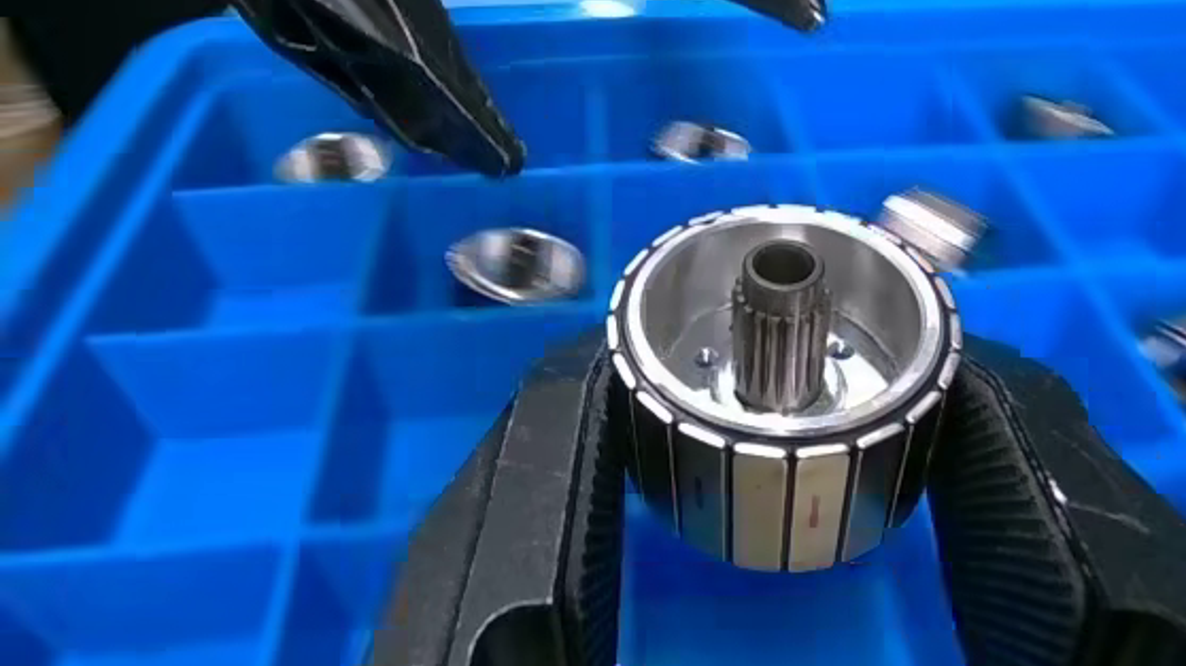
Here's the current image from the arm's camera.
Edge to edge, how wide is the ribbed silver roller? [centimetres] 3.1 centimeters
